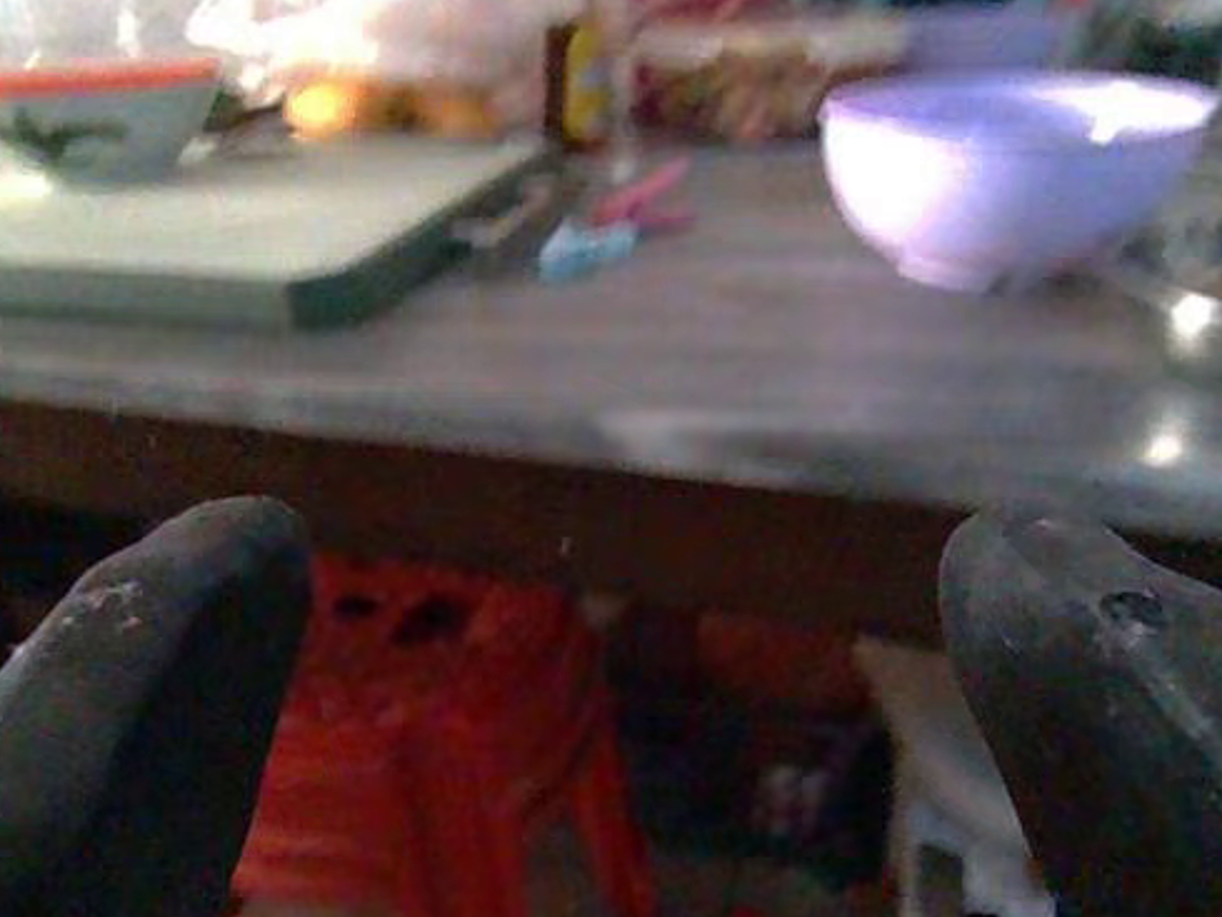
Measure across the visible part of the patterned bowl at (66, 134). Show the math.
Physical size ≈ 5.8 cm
Opposite edges: (65, 59), (67, 177)
Apparent size = √((67 - 65)² + (177 - 59)²) = 118 px
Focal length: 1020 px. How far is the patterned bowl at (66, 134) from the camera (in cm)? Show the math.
Distance from the camera = focal length · physical size / apparent size = 1020 · 5.8 / 118 = 50.1 cm
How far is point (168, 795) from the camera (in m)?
0.07
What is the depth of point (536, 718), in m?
0.62
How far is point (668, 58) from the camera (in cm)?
63.9
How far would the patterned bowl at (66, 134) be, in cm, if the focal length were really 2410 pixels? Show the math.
Distance from the camera = focal length · physical size / apparent size = 2410 · 5.8 / 118 = 118.5 cm
